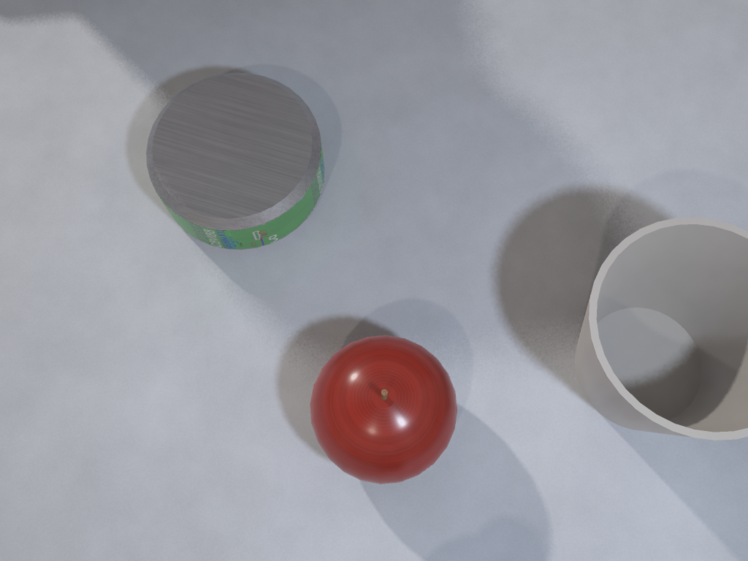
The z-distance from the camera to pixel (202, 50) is 43.5 centimeters.
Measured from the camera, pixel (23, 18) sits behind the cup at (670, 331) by 6.2 centimeters.
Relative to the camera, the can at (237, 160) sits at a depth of 37.5 centimeters.
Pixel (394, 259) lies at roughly 39.6 centimeters from the camera.
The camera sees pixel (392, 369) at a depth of 32.0 centimeters.
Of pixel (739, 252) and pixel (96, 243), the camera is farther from pixel (96, 243).
